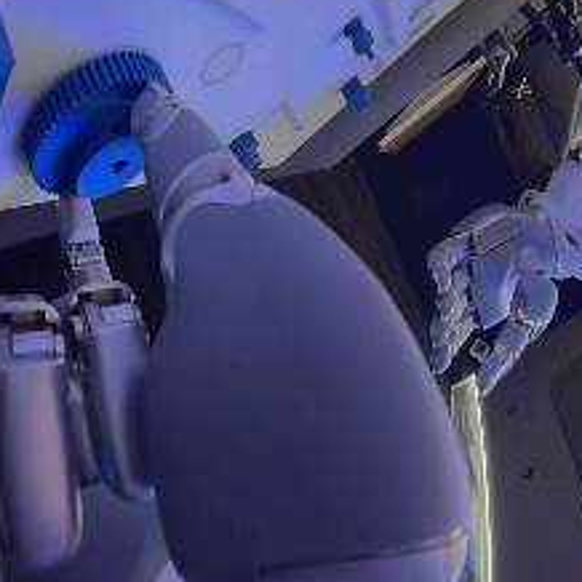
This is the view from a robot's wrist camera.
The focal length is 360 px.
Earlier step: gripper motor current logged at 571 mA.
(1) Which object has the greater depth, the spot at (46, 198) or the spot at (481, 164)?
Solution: The spot at (481, 164).
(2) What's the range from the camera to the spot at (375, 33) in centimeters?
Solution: Roughly 23.9 cm from the viewpoint.
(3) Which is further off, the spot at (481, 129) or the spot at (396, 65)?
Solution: The spot at (481, 129) is farther.
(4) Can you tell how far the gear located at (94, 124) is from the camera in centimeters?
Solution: 10.3 cm.
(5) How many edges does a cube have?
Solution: A cube has 12 edges.
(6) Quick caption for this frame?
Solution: A robotic hand pinches a blue gear while another robotic hand hangs nearby.
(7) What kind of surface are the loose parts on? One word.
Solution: Table
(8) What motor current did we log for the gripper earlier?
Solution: The logged gripper motor current was 571 mA.
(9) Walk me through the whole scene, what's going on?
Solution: A grey robotic hand fills the foreground, with its thumb and a finger on a blue toothed gear at a pale surface. Smaller blue parts are spread along that surface. A second robotic hand is visible on the right against a darker background.
